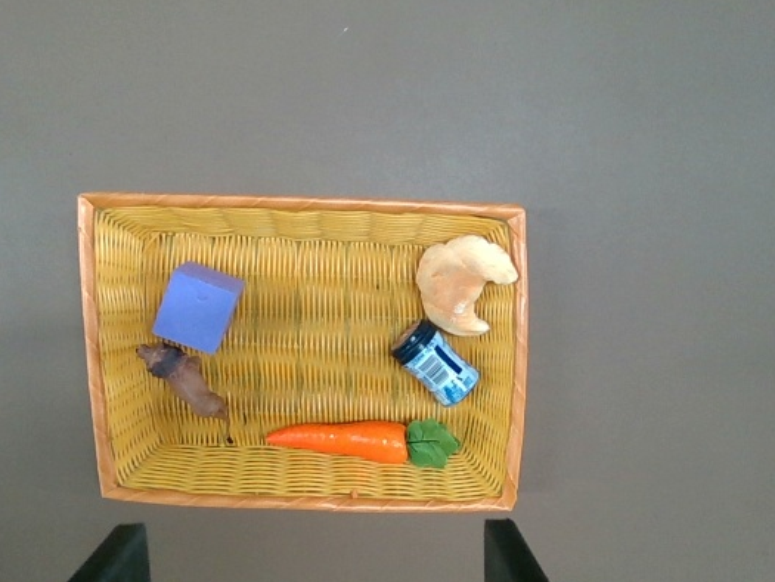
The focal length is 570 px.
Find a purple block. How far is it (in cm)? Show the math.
Position in the image: (200, 300)
Edges: (184, 344), (211, 269)
Size in the image = √((211 - 184)² + (344 - 269)²) = 80 px
Actual size ≈ 7.4 cm
Distance from the camera = focal length · actual size / size in the image = 570 · 7.4 / 80 = 52.7 cm
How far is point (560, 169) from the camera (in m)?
0.558
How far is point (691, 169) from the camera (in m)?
0.559
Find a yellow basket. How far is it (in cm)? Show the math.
Position in the image: (325, 266)
Edges: (86, 348), (526, 359)
Size in the image = √((526 - 86)² + (359 - 348)²) = 440 px
Actual size ≈ 39.8 cm
Distance from the camera = focal length · actual size / size in the image = 570 · 39.8 / 440 = 51.6 cm
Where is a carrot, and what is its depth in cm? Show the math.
Position in the image: (377, 440)
Edges: (267, 442), (405, 442)
Size in the image = 405 - 267 = 138 px
Actual size ≈ 13.9 cm
Distance from the camera = focal length · actual size / size in the image = 570 · 13.9 / 138 = 57.4 cm
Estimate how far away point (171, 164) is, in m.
0.556
